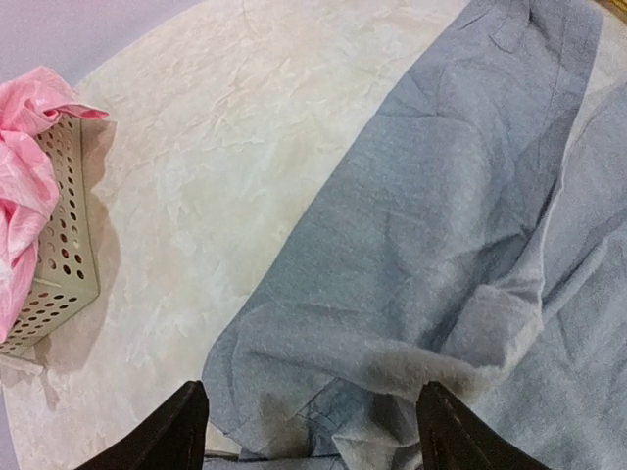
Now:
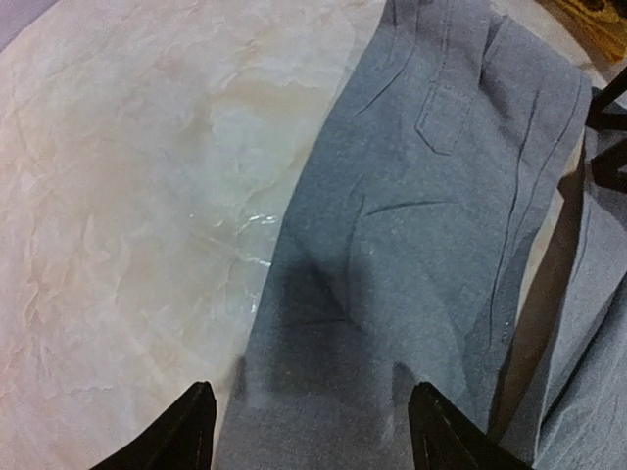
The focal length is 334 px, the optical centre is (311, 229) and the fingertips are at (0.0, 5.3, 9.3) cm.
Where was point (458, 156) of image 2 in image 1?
[518, 56]
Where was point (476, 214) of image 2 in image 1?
[528, 89]
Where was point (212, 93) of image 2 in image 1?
[376, 17]
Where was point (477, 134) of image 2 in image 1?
[530, 48]
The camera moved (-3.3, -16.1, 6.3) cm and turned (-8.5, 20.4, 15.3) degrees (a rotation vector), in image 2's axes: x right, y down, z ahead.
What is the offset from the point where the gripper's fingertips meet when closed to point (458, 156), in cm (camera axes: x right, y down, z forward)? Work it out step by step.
In image 1: (518, 56)
Lens distortion: too large to triangulate
Depth by eye ≈ 15.4 cm
Right of the camera ≈ 7.4 cm
Down from the camera ≈ -3.7 cm
From the fingertips = (right, down, depth) - fingertips = (7.4, -3.7, 15.4) - (0.0, 5.3, 9.3) = (7.4, -9.0, 6.1) cm
Between the fingers? no
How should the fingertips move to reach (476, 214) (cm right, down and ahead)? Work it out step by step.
In image 1: (528, 89)
Lens distortion: too large to triangulate
Depth by eye ≈ 15.4 cm
Right of the camera ≈ 8.3 cm
Down from the camera ≈ -0.8 cm
From the fingertips = (right, down, depth) - fingertips = (8.3, -0.8, 15.4) - (0.0, 5.3, 9.3) = (8.3, -6.1, 6.1) cm
Between the fingers? no
